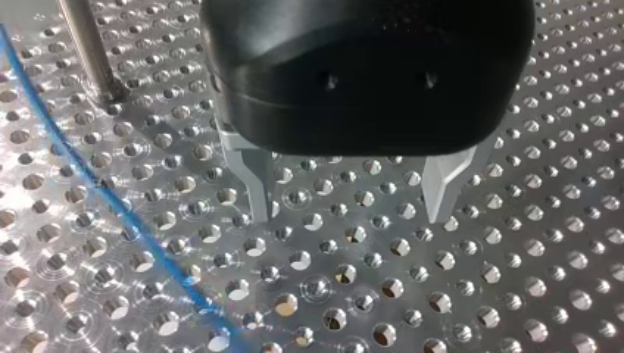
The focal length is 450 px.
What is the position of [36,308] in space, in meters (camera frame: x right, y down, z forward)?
(-0.104, 0.044, 0.166)

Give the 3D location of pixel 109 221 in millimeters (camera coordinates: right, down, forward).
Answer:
(-87, 13, 189)

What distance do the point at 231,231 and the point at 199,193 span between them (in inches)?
0.98

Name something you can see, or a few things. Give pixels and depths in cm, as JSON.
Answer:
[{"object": "post", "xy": [84, 50], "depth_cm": 20.3}, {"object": "desk", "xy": [368, 293], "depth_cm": 18.4}]

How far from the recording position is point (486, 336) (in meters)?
0.180

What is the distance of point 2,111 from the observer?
8.47 inches

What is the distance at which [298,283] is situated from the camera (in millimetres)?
183

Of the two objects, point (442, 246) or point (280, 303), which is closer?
point (280, 303)

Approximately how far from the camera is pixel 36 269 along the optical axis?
0.174 meters

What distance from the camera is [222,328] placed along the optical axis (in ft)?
0.556

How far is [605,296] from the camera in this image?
196mm

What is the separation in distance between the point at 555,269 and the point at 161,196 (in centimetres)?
17.9

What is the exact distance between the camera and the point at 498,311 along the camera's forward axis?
186 mm

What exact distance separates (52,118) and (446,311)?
7.94 inches

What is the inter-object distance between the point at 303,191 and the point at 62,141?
0.115 m

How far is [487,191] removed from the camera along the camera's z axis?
221mm

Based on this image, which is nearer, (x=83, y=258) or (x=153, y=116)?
(x=83, y=258)

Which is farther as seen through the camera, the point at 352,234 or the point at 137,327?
the point at 352,234
